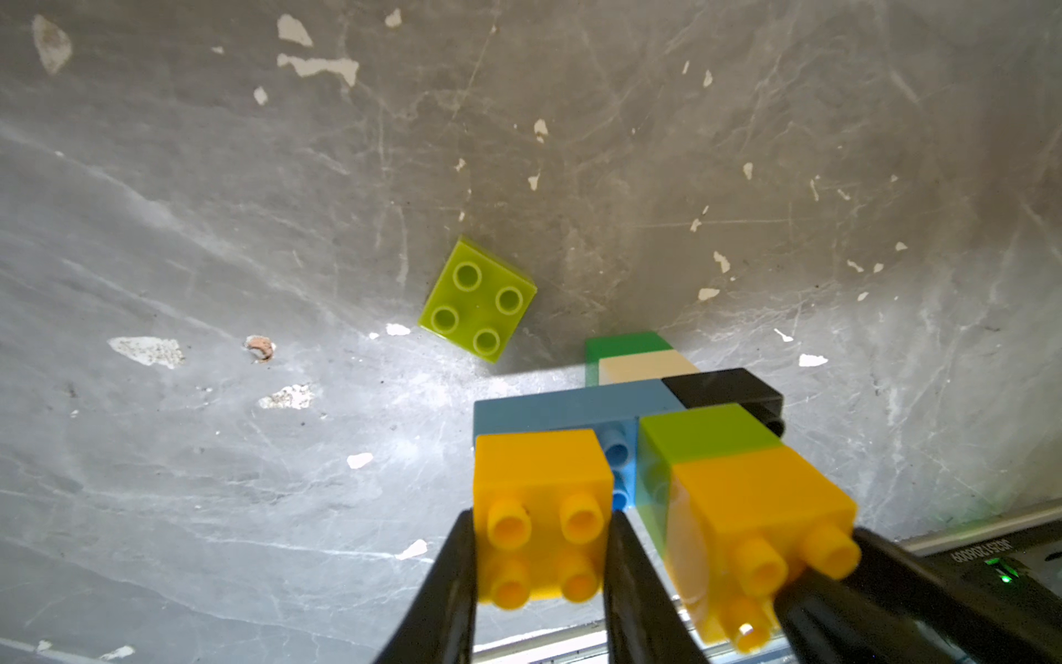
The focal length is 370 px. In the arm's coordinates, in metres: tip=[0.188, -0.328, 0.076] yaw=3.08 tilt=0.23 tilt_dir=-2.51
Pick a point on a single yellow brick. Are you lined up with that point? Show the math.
Single yellow brick: at (540, 460)
Going straight down, the gripper lands at: (534, 535)
Error right in the picture: about 0.002 m
Error up in the picture: about 0.020 m
Picture right, in the arm's axes = (cos(yaw), sin(yaw)) = (cos(3.08), sin(3.08)) = (-0.998, 0.062)
Picture up, in the arm's axes = (-sin(yaw), cos(yaw)) = (-0.062, -0.998)
Move = error right * picture right + error up * picture up = 0.002 * (-0.998, 0.062) + 0.020 * (-0.062, -0.998) = (-0.003, -0.020) m
Target = tip + move = (0.188, -0.328) + (-0.003, -0.020) = (0.185, -0.348) m
Distance to move = sqrt((-0.003)^2 + (-0.020)^2) = 0.02022 m
Lined up (within 0.02 m)? 0.02022 >= 0.02, so no
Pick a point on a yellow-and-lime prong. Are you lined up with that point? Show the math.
Yellow-and-lime prong: at (747, 488)
Going straight down, the gripper lands at: (534, 535)
Error right in the picture: about 0.045 m
Error up in the picture: about 0.020 m
Picture right, in the arm's axes = (cos(yaw), sin(yaw)) = (cos(3.08), sin(3.08)) = (-0.998, 0.062)
Picture up, in the arm's axes = (-sin(yaw), cos(yaw)) = (-0.062, -0.998)
Move = error right * picture right + error up * picture up = 0.045 * (-0.998, 0.062) + 0.020 * (-0.062, -0.998) = (-0.046, -0.017) m
Target = tip + move = (0.188, -0.328) + (-0.046, -0.017) = (0.142, -0.345) m
Distance to move = sqrt((-0.046)^2 + (-0.017)^2) = 0.049 m
Lined up (within 0.02 m)? 0.049 >= 0.02, so no
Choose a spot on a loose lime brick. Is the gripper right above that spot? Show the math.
Loose lime brick: at (477, 299)
Going straight down, the gripper lands at: (534, 535)
Error right in the picture: about -0.011 m
Error up in the picture: about 0.044 m
Picture right, in the arm's axes = (cos(yaw), sin(yaw)) = (cos(3.08), sin(3.08)) = (-0.998, 0.062)
Picture up, in the arm's axes = (-sin(yaw), cos(yaw)) = (-0.062, -0.998)
Move = error right * picture right + error up * picture up = -0.011 * (-0.998, 0.062) + 0.044 * (-0.062, -0.998) = (0.008, -0.045) m
Target = tip + move = (0.188, -0.328) + (0.008, -0.045) = (0.196, -0.373) m
Distance to move = sqrt(0.008^2 + (-0.045)^2) = 0.046 m
Lined up (within 0.02 m)? 0.046 >= 0.02, so no
